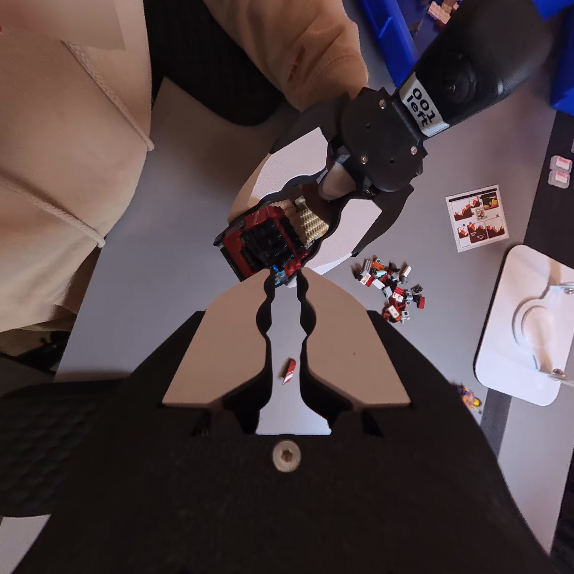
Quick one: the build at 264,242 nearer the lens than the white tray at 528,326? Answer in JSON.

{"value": true}

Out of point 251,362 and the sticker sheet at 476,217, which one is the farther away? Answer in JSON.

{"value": "sticker sheet at 476,217"}

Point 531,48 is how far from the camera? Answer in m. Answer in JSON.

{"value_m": 0.100}

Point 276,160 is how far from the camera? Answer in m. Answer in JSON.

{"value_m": 0.168}

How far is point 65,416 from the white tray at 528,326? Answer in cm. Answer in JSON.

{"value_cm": 60.9}

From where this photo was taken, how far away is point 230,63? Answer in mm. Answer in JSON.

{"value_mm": 279}

